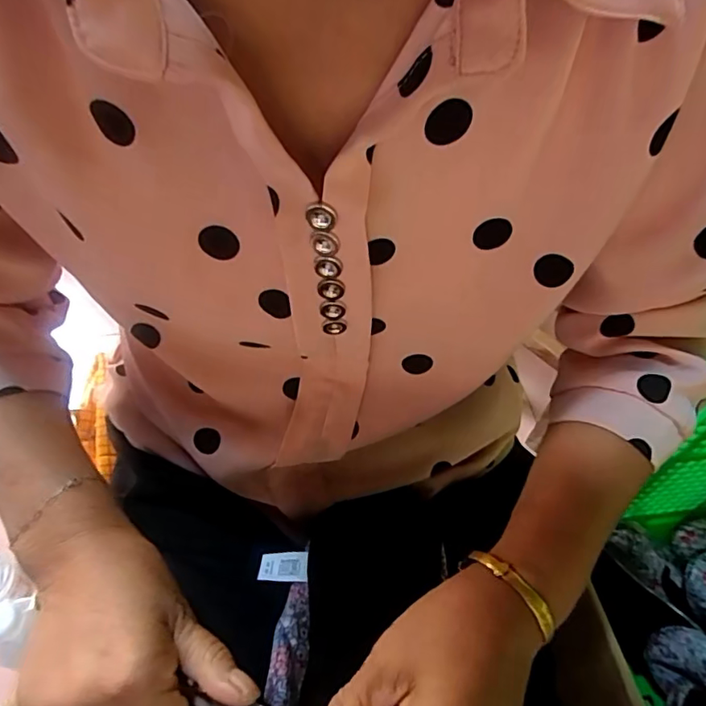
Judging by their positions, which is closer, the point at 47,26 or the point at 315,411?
the point at 47,26

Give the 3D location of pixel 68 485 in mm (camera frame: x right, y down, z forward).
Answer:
(-150, 70, 287)

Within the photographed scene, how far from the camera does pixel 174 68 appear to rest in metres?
0.17

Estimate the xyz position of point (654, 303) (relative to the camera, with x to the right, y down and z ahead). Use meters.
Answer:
(0.158, -0.026, 0.272)

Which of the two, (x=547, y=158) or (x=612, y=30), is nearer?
(x=612, y=30)

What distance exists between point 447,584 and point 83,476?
0.20 m

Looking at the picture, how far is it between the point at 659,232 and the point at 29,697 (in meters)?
0.36

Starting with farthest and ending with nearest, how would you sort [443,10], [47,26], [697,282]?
[697,282]
[47,26]
[443,10]

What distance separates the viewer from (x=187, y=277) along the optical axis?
0.26m

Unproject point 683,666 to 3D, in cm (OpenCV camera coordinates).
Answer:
(37.2, 35.3, 56.7)

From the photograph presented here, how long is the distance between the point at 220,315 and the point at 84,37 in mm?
139

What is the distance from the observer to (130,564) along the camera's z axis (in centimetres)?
27.0

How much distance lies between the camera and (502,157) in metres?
0.21

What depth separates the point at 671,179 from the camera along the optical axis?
9.10 inches

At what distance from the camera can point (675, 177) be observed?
230mm

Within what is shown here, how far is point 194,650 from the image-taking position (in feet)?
0.84

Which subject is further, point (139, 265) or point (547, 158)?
point (139, 265)

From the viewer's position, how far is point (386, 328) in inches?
10.86

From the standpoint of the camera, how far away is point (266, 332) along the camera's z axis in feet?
0.93

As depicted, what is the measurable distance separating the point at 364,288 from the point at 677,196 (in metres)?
0.15

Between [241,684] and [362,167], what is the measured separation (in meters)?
0.24

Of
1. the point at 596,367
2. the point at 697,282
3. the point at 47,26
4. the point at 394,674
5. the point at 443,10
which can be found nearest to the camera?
the point at 443,10

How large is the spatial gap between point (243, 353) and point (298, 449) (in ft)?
0.21
